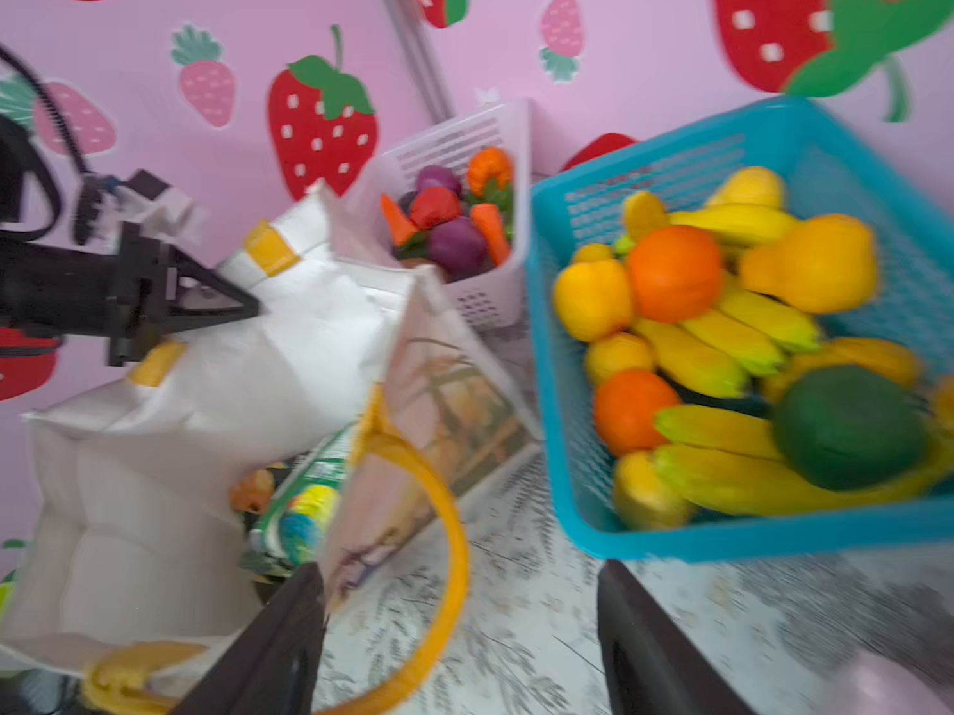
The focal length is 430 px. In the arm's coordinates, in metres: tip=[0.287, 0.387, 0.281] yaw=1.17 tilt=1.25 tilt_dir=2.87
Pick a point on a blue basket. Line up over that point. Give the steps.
Blue basket: pixel (951, 305)
Spot straight below the gripper: (610, 710)
Error right in the picture ≈ 0.252 m
Error up in the picture ≈ 0.160 m
Picture right, in the arm's axes = (cos(yaw), sin(yaw)) = (cos(1.17), sin(1.17)) = (0.390, 0.921)
Picture up, in the arm's axes = (-sin(yaw), cos(yaw)) = (-0.921, 0.390)
Move = error right × picture right + error up × picture up = 0.252 × (0.390, 0.921) + 0.160 × (-0.921, 0.390) = (-0.049, 0.294) m
New position = tip + move = (0.287, 0.387) + (-0.049, 0.294) = (0.238, 0.681) m
Distance to move = √((-0.049)² + 0.294²) = 0.298 m
Lined up to begin with (within 0.02 m)? 0.298 ≥ 0.02, so no
